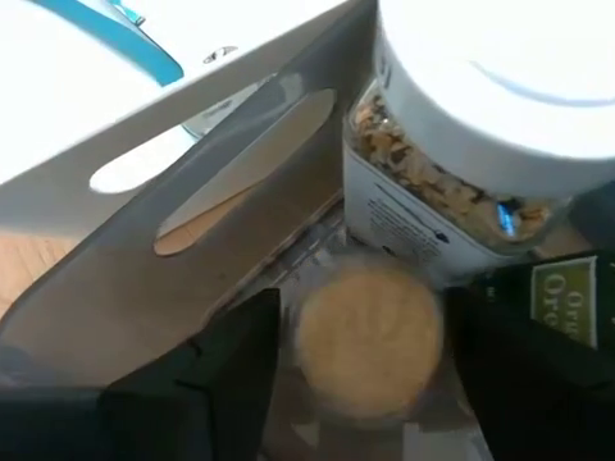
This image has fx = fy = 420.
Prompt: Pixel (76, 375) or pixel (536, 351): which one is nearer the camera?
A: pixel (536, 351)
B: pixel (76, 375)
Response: A

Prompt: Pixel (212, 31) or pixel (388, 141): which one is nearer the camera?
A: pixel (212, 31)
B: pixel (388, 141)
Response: B

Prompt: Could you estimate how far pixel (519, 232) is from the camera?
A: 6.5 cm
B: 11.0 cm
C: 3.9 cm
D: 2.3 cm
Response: A

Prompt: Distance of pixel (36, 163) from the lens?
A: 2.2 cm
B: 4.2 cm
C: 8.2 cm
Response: C

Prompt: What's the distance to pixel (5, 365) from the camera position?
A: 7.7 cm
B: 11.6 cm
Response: A

